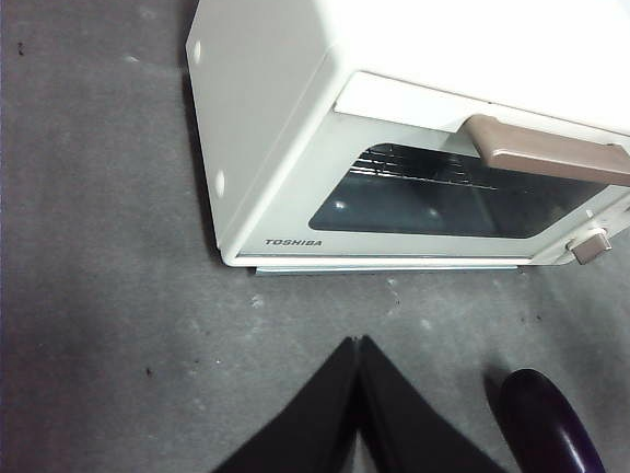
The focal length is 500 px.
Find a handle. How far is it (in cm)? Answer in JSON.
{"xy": [506, 147], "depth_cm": 24.4}
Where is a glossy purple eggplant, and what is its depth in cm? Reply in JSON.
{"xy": [548, 438], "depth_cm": 35.6}
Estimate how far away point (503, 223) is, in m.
0.447
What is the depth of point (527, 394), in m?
0.377
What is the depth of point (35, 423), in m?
0.251
